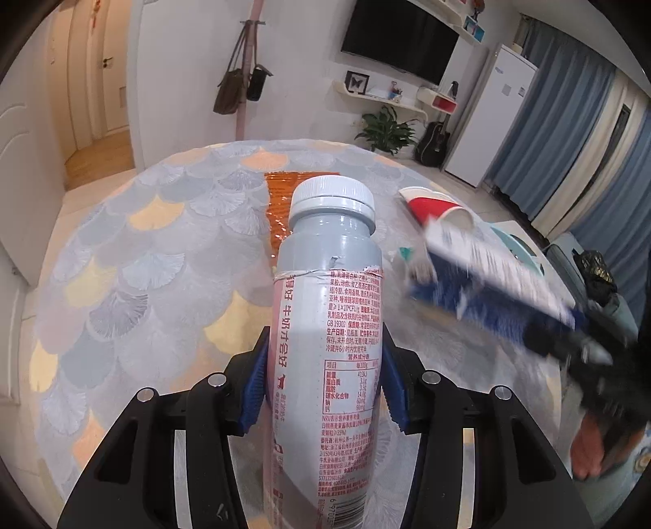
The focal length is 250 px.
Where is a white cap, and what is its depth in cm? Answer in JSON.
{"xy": [326, 191], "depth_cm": 10.2}
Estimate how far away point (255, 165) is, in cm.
27.7
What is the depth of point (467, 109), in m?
1.973
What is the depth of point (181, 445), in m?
0.103
